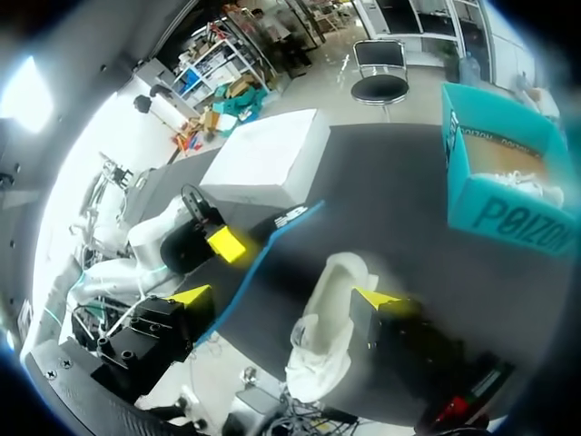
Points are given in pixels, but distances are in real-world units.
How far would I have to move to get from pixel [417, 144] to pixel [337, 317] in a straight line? The 3D distance between pixel [417, 144] and pixel [337, 317] comes to 44.2 cm.
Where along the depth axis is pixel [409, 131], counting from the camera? The z-distance from the camera to pixel [409, 131] is 40.1 cm.
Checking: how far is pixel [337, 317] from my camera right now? Pixel [337, 317] appears at a camera distance of 25.0 cm.
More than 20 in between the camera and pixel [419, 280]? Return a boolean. False
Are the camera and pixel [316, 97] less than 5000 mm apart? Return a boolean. True
